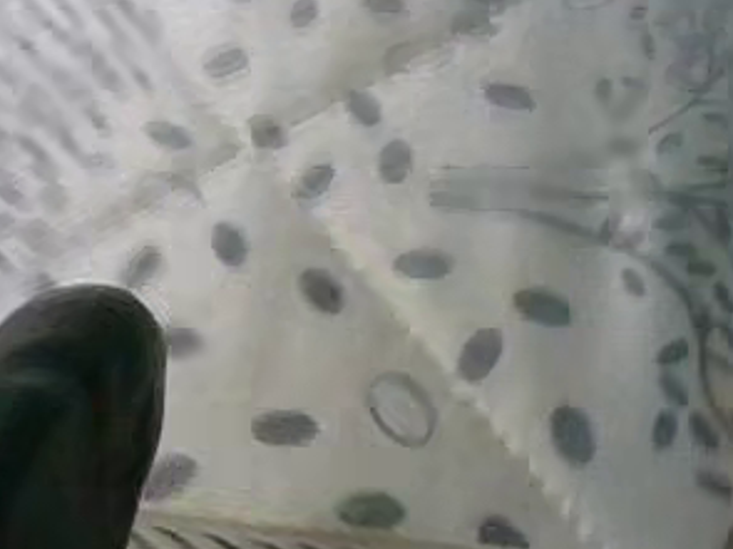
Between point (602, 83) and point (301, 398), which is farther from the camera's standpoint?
point (602, 83)

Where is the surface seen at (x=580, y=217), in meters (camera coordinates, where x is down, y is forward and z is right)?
(-0.009, 0.155, 0.033)

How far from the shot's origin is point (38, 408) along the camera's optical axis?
7.6 cm

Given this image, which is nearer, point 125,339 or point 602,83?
point 125,339

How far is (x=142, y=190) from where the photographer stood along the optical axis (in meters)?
0.169

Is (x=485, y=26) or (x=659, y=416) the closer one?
(x=659, y=416)

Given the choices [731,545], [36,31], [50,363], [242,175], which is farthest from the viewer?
[36,31]

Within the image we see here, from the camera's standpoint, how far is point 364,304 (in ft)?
0.494

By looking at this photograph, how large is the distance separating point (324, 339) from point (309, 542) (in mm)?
30

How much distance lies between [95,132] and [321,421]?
7.1 centimetres

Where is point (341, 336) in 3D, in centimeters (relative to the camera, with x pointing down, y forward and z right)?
(0.9, 14.8, -0.3)

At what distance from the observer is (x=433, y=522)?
0.131 m

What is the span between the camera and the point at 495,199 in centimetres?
15.9

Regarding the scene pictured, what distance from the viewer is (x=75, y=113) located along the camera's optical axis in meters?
0.181

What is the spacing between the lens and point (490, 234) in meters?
0.155

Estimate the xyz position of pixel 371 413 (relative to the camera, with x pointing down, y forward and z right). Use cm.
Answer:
(1.9, 14.0, 0.1)

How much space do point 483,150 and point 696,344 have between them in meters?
0.047

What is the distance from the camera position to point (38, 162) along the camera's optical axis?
17.6 cm

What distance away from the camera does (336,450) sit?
13.8cm

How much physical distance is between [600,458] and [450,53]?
0.080 metres

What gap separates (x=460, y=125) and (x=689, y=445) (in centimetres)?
6.6

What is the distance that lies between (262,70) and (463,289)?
60 millimetres

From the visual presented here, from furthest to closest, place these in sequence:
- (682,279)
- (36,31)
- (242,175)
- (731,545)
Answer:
(36,31)
(242,175)
(682,279)
(731,545)
